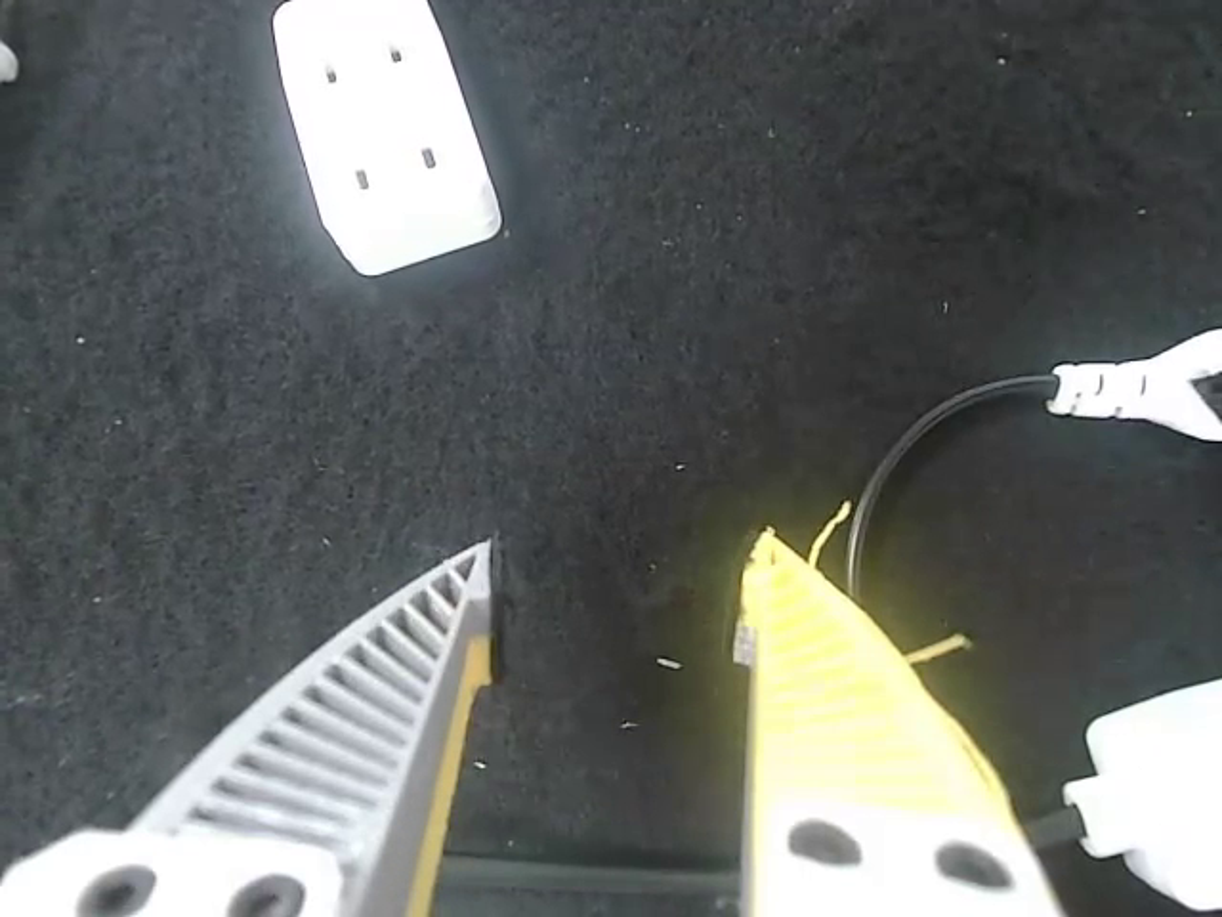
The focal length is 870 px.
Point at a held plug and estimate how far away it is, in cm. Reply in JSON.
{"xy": [1146, 383], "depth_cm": 15.3}
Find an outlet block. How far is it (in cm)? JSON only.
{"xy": [384, 125], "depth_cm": 14.9}
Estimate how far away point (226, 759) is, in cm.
8.6
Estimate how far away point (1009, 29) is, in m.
0.181
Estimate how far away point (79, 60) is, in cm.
17.9
